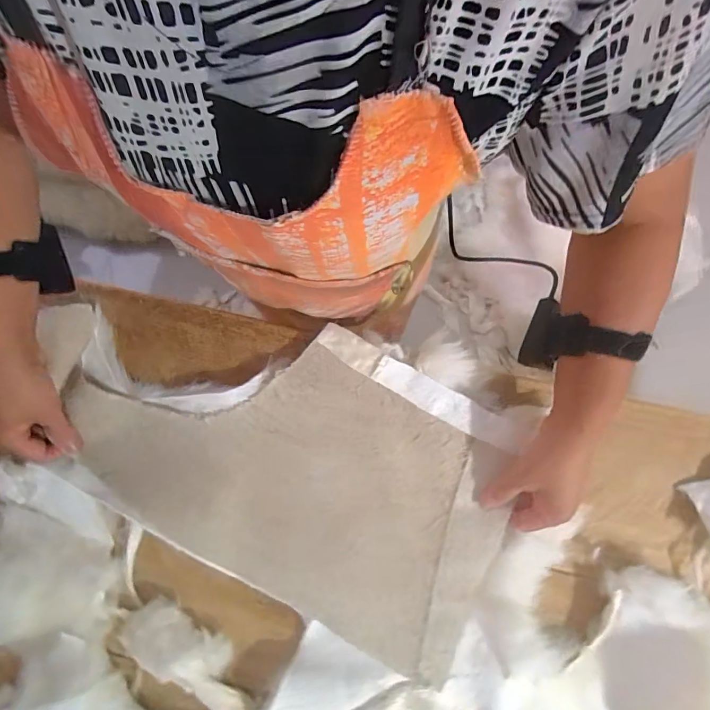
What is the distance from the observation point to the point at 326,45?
0.169 metres

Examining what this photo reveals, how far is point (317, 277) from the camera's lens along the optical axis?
321 mm

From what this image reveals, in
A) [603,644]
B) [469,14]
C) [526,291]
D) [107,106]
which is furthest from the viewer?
[526,291]

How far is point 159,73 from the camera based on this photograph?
0.189 metres

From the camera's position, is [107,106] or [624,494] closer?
[107,106]

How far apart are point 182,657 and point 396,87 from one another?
1.631 ft

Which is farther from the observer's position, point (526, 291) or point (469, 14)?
point (526, 291)

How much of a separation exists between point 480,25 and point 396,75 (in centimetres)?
3.7

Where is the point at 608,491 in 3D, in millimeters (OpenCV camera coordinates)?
(269, 145, 423)

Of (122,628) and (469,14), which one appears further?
(122,628)

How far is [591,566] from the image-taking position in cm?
41.6

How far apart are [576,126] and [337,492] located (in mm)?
363

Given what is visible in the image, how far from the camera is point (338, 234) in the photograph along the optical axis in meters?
0.248

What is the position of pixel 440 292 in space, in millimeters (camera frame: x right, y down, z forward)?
(311, -226, 1459)

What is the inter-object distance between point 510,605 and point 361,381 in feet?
0.857

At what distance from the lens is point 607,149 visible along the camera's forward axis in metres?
0.213

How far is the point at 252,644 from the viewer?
41.5 centimetres

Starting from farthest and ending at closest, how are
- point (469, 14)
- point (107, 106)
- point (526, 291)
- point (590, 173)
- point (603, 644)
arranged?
point (526, 291)
point (603, 644)
point (590, 173)
point (107, 106)
point (469, 14)

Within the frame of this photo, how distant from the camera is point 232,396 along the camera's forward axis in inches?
17.21

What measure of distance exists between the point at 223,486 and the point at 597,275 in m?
0.408

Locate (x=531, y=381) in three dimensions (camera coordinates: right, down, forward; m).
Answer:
(0.194, 0.029, 0.440)

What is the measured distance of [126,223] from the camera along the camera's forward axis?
144.1 cm

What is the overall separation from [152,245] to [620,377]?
5.526 feet
